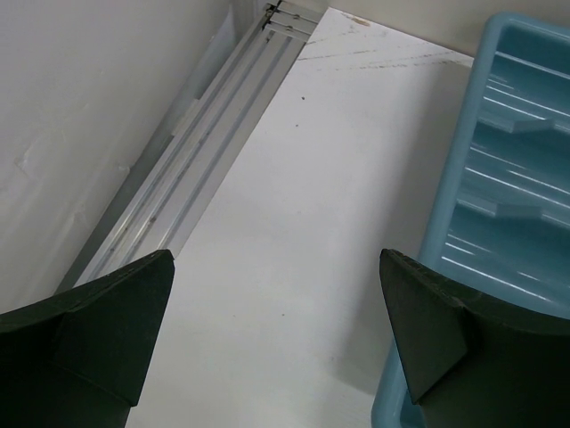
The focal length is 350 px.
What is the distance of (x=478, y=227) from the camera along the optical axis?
1.244ft

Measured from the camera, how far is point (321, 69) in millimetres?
503

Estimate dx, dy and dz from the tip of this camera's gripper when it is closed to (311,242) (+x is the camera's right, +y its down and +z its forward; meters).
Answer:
(0.033, 0.011, 0.251)

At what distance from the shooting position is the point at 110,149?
0.430 metres

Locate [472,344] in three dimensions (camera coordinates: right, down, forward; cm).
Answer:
(4.1, 2.8, 7.6)

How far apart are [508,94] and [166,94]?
47.6 cm

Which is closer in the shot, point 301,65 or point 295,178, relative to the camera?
point 295,178

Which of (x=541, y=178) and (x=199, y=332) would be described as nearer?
(x=199, y=332)

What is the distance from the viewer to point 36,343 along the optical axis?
7.0 centimetres

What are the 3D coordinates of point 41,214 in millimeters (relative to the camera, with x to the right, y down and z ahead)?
(-257, -5, 361)

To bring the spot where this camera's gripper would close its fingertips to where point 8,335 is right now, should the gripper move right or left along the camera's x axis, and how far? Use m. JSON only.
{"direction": "left", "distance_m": 0.046}

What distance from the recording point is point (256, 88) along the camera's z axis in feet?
1.651

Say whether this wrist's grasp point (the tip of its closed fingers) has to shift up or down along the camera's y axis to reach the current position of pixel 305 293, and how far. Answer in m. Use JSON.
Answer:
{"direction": "down", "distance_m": 0.065}

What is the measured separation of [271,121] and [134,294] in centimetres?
38.3

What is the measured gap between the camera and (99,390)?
93 millimetres

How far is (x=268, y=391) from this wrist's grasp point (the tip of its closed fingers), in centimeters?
24.5

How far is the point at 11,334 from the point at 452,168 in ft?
1.169

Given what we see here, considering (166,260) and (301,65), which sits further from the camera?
(301,65)

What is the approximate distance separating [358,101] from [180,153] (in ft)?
0.834

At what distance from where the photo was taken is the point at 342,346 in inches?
14.13

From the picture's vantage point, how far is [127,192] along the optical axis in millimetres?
468

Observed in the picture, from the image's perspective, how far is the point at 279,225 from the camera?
0.408 m

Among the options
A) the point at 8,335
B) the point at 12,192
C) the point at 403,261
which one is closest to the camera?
the point at 8,335

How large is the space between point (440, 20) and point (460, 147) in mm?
274

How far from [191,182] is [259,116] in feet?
0.429

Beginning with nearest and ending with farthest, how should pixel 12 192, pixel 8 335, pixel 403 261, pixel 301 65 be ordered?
pixel 8 335 < pixel 403 261 < pixel 12 192 < pixel 301 65

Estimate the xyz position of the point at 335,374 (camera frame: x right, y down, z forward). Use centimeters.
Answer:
(4.8, 15.6, 34.9)
